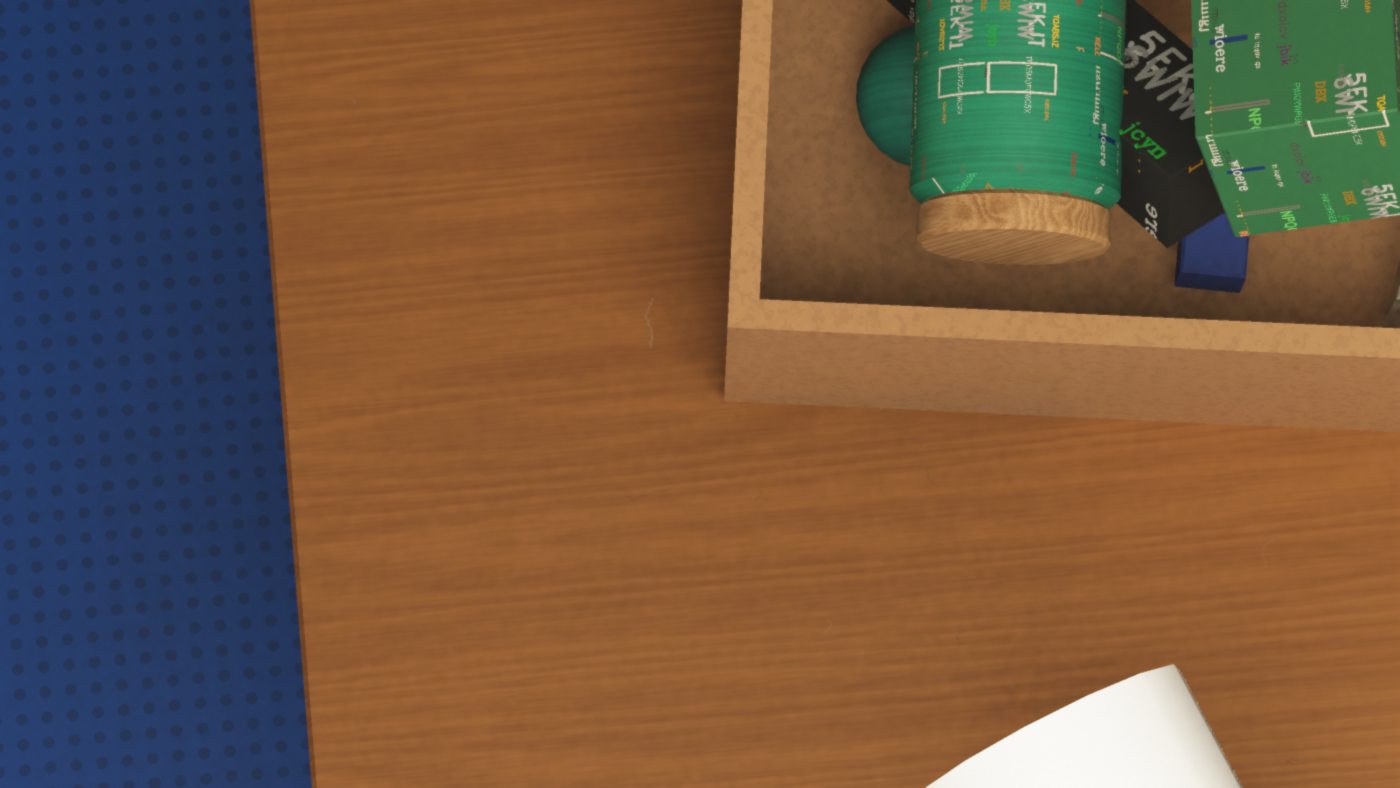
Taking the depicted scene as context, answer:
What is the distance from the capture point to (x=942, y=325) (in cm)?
196.8

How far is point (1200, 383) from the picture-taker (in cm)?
202.0

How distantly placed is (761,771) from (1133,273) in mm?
246

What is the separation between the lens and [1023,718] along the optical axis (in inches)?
80.97

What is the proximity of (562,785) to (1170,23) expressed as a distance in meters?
0.388

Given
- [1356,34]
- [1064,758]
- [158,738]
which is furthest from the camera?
[158,738]

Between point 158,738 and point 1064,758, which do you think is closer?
point 1064,758

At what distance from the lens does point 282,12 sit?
83.44 inches

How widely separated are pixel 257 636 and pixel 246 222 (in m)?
0.219

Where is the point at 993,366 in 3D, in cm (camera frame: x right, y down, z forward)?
(11.0, -1.0, 200.8)

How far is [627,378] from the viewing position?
2.086 m

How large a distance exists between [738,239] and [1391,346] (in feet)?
0.801

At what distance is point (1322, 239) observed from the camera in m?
2.098

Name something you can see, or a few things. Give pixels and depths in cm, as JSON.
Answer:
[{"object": "jar", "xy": [1017, 128], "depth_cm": 194.5}]

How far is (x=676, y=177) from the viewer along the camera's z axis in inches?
82.87

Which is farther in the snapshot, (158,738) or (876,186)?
(158,738)

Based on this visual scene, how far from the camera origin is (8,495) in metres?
2.738

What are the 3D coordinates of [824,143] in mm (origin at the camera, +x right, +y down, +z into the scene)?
(49, -99, 2105)
